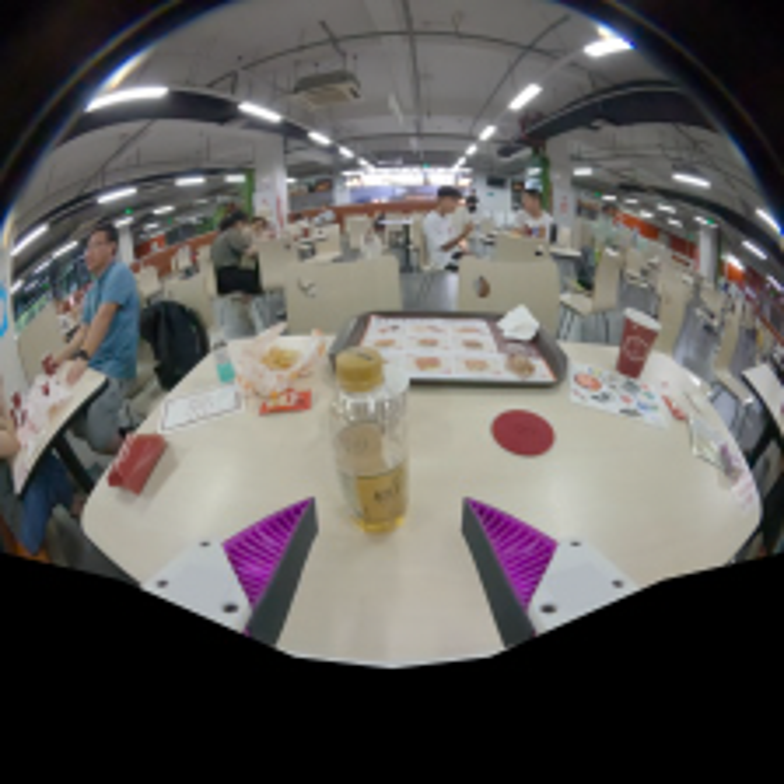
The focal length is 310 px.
How far apart, point to point, are the tray at (x=351, y=334) and the red coaster at (x=516, y=432)?
~37.4 cm
distance camera the tray at (x=351, y=334)
~60.6 cm
Determine whether the bottle at (x=369, y=411) is wider than 6 cm.
Nope
What's the depth to the bottle at (x=369, y=411)?
~19.4 cm
